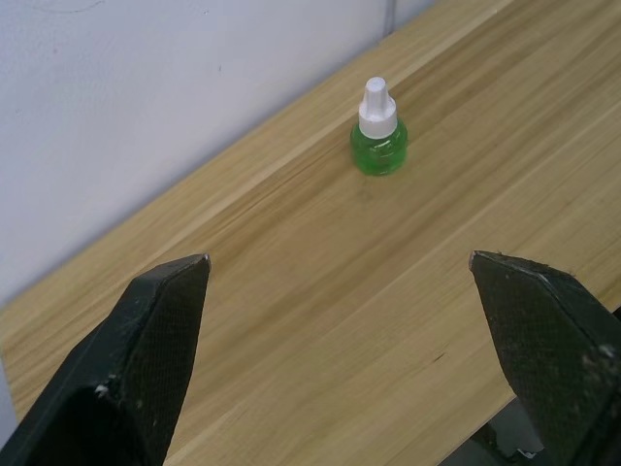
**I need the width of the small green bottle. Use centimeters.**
3.9

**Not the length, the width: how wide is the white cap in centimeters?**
2.5

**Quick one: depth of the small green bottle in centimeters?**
27.7

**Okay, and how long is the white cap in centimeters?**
4.3

